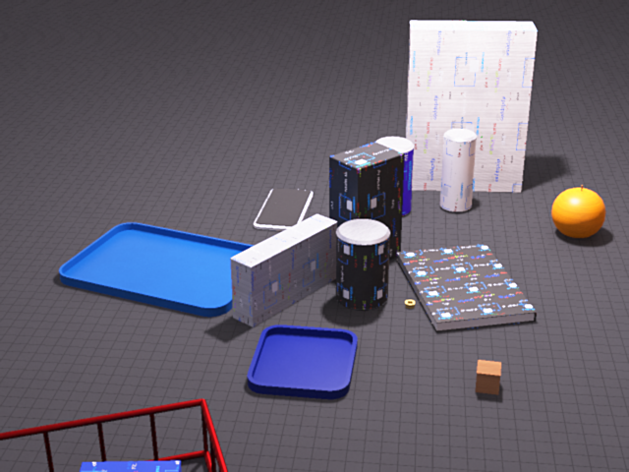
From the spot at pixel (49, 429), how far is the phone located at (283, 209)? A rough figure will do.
0.7 meters

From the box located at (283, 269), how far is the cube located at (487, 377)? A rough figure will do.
0.3 meters

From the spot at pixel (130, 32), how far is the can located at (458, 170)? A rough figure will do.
1.4 meters

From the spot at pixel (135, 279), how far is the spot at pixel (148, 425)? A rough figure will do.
0.3 meters

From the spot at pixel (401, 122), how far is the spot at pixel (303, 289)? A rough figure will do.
0.7 meters

